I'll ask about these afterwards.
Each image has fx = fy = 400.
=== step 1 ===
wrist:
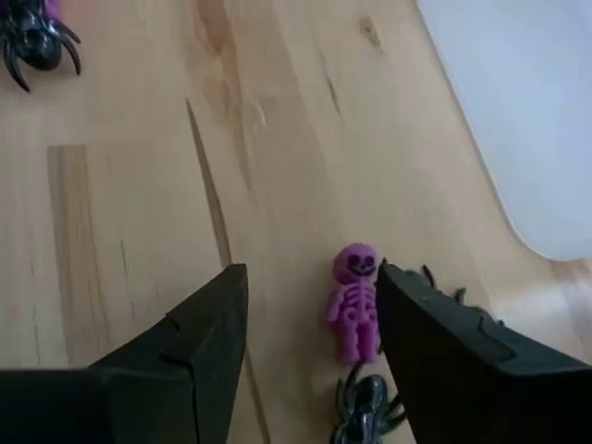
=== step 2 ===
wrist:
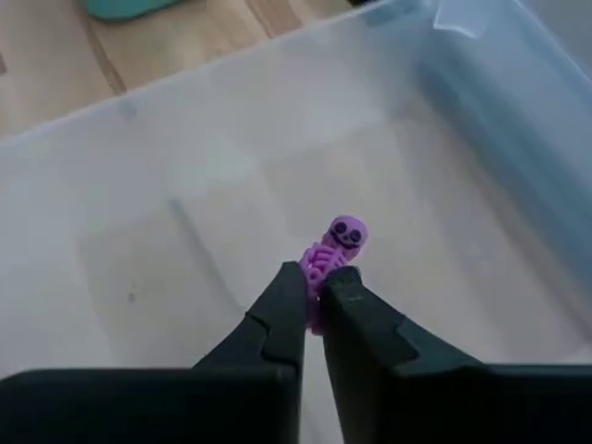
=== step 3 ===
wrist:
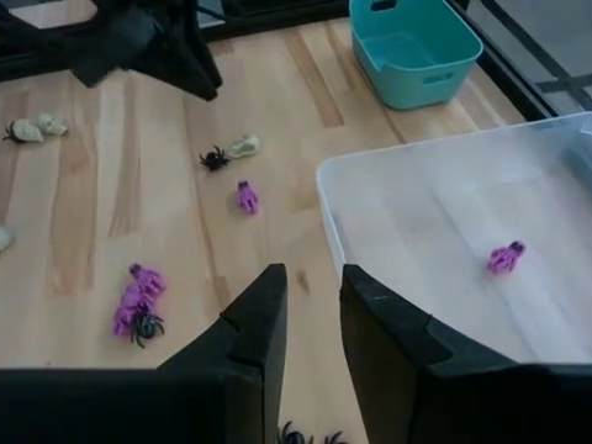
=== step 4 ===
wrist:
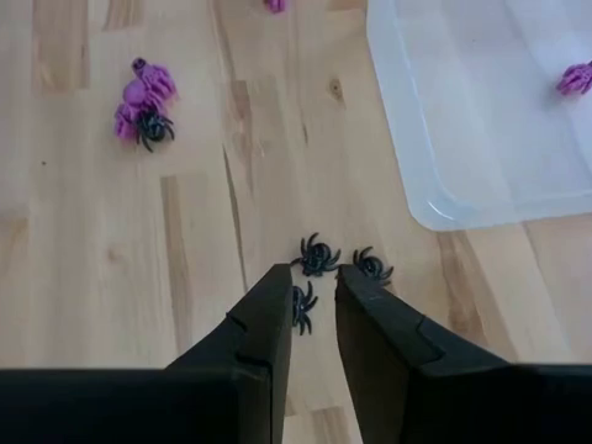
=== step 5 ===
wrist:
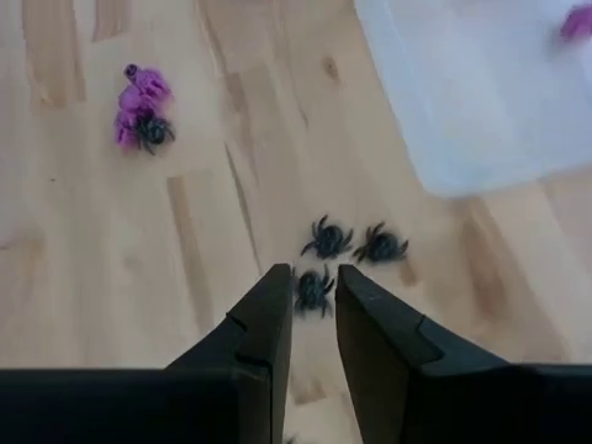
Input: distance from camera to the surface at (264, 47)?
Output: 28.3 cm.
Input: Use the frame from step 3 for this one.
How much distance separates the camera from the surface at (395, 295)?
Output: 8.8 cm.
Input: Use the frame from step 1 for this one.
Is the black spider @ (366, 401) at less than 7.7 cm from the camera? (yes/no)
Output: No.
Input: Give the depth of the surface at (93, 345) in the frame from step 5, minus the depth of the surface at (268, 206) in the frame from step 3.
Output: -13.8 cm.
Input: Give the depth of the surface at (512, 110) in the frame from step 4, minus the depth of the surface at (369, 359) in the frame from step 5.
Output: 19.5 cm.
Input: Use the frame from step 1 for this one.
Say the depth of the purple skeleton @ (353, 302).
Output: 11.6 cm.
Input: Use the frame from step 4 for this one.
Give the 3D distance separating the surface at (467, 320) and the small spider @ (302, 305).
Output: 9.4 cm.
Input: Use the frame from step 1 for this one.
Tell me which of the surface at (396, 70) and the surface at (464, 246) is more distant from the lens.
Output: The surface at (396, 70).
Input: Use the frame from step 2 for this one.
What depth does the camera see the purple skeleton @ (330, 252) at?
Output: 11.6 cm.
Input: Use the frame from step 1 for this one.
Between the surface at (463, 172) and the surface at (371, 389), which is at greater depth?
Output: The surface at (463, 172).
